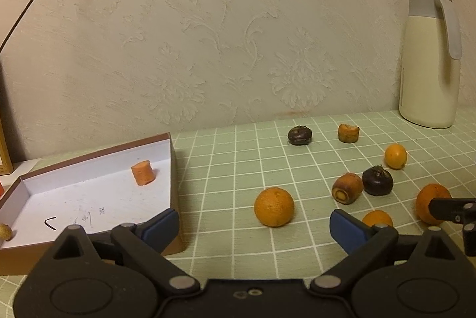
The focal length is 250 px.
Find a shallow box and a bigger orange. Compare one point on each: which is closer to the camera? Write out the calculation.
Shallow box: at (93, 190), depth: about 32.3 cm
Bigger orange: at (273, 203), depth: about 23.0 cm
Comparison: 23.0 < 32.3
Answer: bigger orange
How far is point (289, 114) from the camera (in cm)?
51.6
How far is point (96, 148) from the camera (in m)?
0.464
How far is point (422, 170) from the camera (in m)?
0.290
